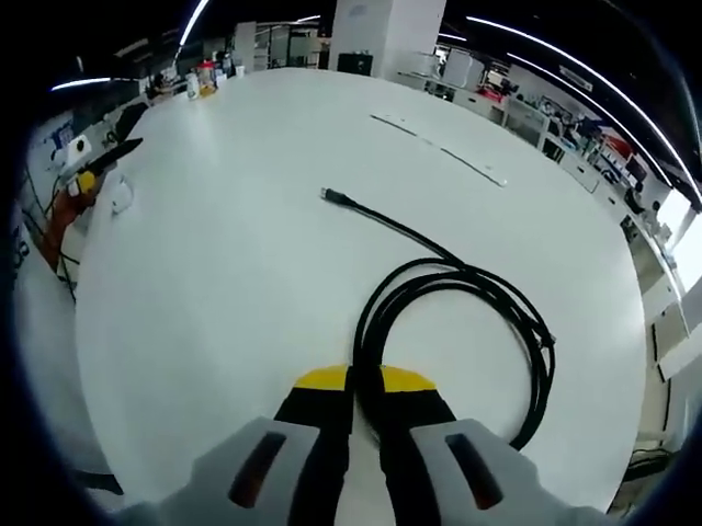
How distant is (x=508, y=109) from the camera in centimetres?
132.0

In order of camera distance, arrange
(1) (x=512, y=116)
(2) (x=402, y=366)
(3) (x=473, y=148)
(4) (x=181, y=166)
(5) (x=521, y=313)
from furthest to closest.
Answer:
(1) (x=512, y=116) > (3) (x=473, y=148) > (4) (x=181, y=166) > (5) (x=521, y=313) > (2) (x=402, y=366)

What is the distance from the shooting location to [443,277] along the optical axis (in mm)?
173

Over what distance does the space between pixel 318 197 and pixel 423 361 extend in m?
0.175

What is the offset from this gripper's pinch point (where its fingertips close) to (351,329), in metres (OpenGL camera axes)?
(-0.019, 0.015, -0.018)

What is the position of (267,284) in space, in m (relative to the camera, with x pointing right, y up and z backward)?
(-0.069, -0.012, -0.156)

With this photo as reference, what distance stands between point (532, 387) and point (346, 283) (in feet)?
0.561

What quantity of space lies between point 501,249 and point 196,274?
28.6 cm

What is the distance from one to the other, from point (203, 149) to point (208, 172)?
0.339 ft

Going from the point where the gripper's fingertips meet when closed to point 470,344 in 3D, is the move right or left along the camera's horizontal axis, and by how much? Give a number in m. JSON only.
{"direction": "right", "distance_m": 0.065}

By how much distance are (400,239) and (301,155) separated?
0.608ft

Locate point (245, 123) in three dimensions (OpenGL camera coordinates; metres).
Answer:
(-0.239, 0.291, -0.355)

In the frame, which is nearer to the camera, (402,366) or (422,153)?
(402,366)

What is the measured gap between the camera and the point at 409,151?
1.046 feet

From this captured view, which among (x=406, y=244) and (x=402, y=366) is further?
(x=406, y=244)

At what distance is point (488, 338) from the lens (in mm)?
151

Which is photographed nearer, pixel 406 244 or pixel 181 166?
pixel 406 244

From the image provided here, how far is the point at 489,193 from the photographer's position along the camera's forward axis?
282 millimetres

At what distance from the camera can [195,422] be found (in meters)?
0.089

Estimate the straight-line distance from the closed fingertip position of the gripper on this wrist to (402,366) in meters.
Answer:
0.015

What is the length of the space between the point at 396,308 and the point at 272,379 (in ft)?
0.303

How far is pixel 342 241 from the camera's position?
189mm

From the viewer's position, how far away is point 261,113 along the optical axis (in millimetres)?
398

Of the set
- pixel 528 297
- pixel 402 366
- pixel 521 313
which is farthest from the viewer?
pixel 528 297

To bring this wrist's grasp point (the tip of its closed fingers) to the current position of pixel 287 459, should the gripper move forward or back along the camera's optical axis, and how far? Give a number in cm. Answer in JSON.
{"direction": "back", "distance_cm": 8.4}

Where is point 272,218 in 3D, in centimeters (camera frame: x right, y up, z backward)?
(-8.3, 4.4, -19.6)

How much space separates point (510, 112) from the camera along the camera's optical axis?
1.320m
